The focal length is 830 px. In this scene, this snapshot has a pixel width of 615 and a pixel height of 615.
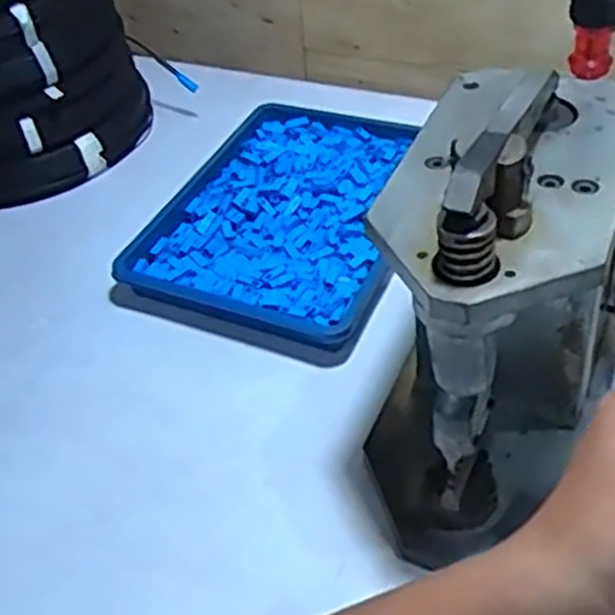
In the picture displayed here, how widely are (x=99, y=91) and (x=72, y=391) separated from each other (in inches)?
14.54

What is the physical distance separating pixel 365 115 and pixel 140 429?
456 mm

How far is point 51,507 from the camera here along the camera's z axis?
613 millimetres

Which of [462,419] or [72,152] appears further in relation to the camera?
[72,152]

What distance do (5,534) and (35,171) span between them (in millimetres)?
425

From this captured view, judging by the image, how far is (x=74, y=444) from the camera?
65.7 cm

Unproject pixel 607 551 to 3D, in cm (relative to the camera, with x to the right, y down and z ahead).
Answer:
(11.1, 8.9, 32.2)

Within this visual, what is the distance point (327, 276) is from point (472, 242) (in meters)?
0.336

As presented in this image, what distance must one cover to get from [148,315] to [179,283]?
3.9cm

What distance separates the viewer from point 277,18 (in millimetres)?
1122

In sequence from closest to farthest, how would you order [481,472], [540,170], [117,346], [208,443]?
[540,170]
[481,472]
[208,443]
[117,346]

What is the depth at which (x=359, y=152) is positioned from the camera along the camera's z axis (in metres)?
0.872

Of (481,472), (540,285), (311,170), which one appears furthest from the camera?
(311,170)

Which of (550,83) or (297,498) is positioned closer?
(550,83)

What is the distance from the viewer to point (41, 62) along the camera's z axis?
80.9cm

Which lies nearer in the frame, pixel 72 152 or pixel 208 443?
pixel 208 443

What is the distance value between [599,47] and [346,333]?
0.298 metres

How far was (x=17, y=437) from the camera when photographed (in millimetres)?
664

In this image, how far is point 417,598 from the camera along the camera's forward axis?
36.2 centimetres

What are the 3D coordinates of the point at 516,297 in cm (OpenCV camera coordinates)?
(10.7, -0.6, 43.2)

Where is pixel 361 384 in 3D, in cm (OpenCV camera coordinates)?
(4.3, 6.0, 67.7)

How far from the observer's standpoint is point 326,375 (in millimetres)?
687

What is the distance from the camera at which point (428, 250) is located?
0.457 metres
